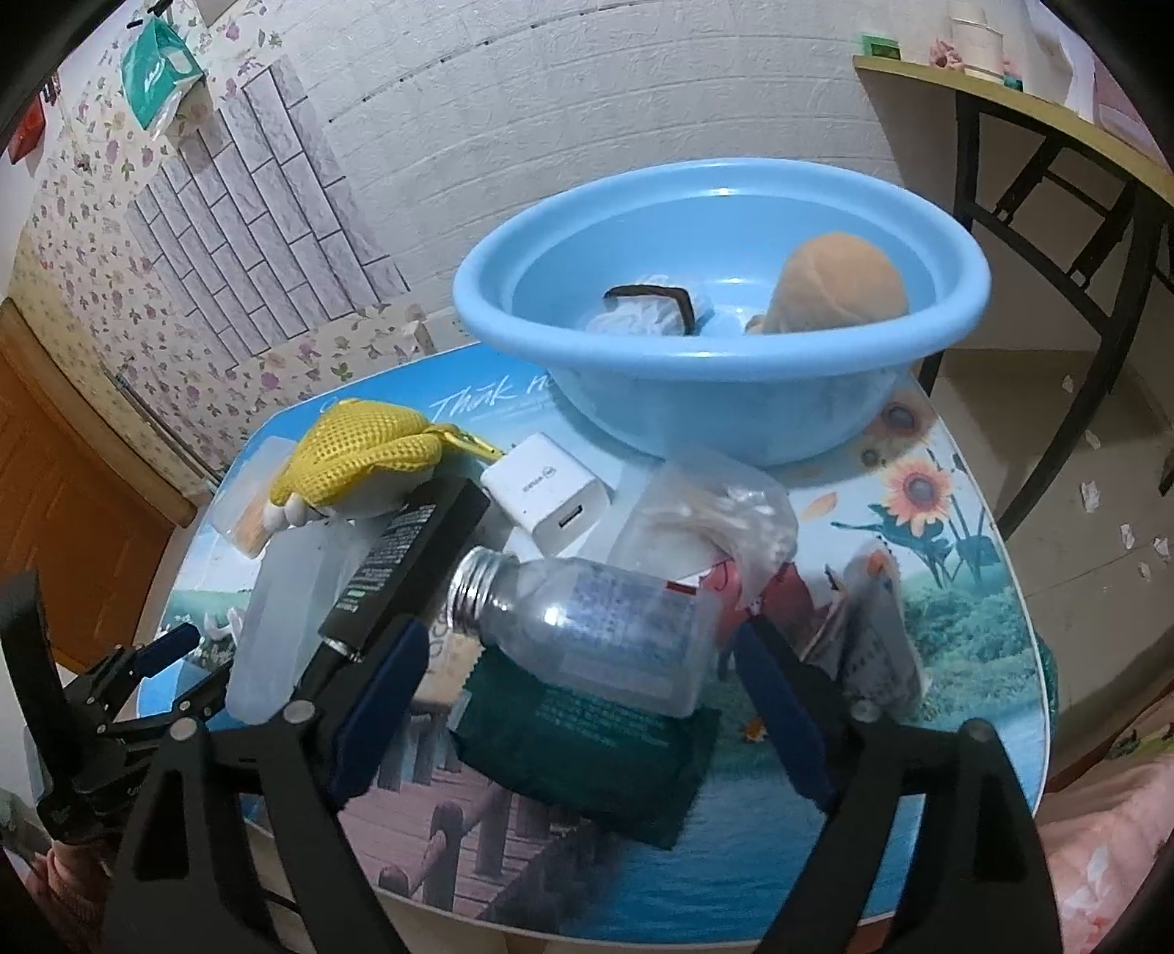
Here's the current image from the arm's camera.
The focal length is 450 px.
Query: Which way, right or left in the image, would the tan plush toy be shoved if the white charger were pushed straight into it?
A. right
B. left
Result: A
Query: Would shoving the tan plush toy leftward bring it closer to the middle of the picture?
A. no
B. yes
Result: B
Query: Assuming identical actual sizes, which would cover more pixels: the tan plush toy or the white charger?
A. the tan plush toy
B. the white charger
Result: A
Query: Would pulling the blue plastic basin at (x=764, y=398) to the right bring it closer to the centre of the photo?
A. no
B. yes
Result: A
